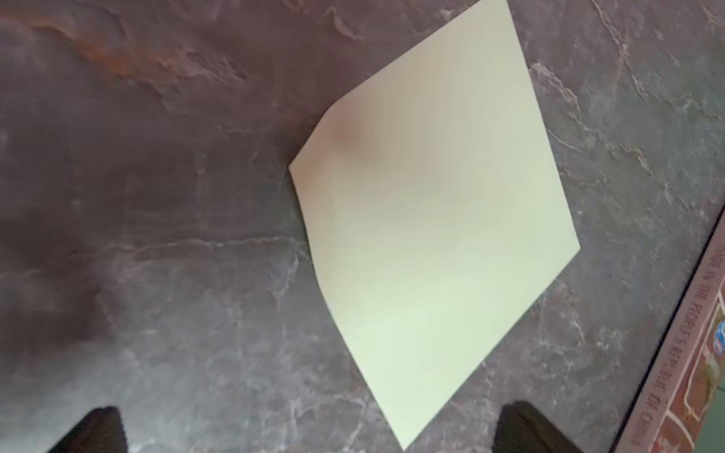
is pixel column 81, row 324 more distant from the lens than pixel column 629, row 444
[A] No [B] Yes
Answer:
A
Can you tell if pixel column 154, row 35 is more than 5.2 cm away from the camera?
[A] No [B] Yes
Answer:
B
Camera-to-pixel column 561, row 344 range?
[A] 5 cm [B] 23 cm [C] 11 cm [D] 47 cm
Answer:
B
